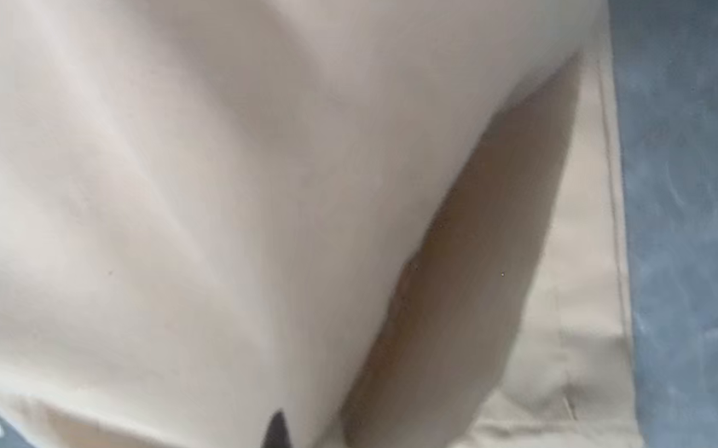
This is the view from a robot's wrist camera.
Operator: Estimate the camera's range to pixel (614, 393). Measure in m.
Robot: 0.231 m
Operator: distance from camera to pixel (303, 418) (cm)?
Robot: 10.0 cm
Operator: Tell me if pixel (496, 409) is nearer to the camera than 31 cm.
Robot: yes
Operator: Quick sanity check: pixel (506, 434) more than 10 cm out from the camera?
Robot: yes
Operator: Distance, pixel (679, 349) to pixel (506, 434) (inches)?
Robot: 2.7 in
